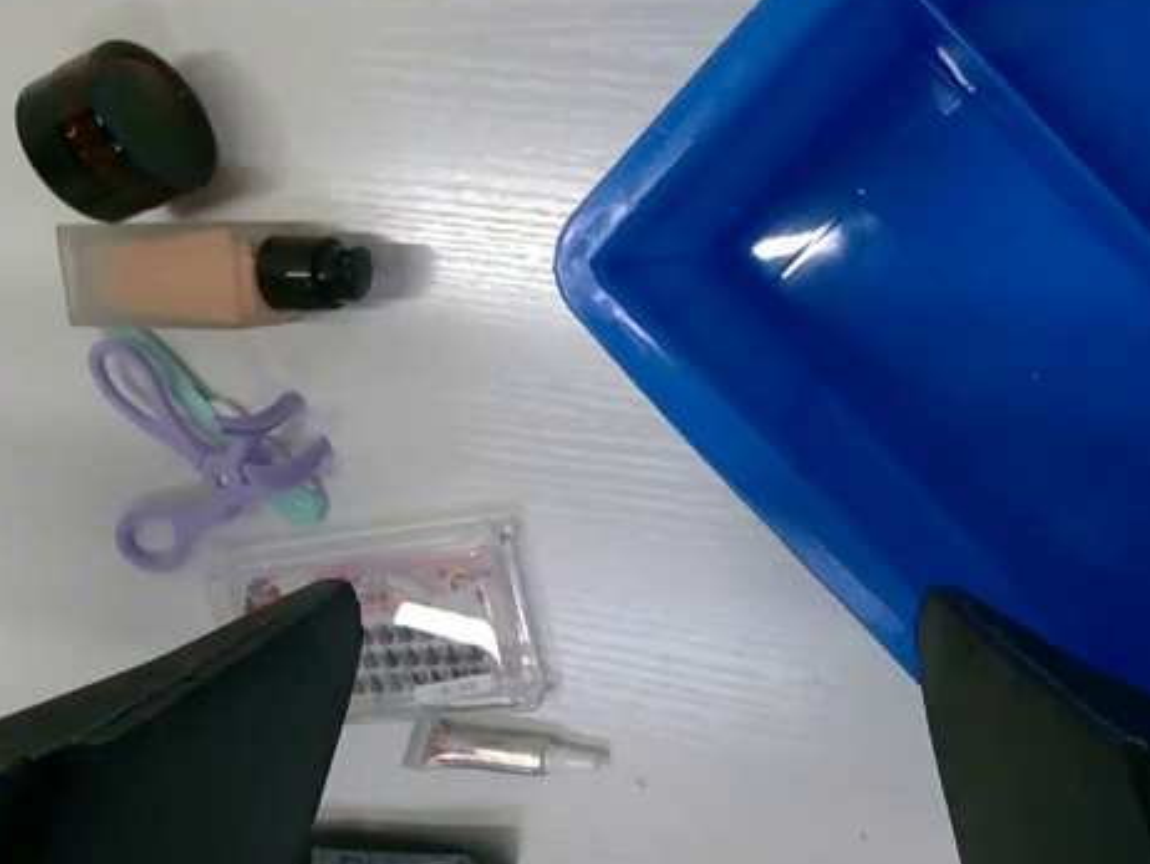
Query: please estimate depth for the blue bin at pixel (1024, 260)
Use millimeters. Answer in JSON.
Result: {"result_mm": 252}
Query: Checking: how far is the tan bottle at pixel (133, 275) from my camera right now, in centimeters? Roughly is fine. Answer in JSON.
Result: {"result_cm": 29}
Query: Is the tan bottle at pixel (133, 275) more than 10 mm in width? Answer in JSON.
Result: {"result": true}
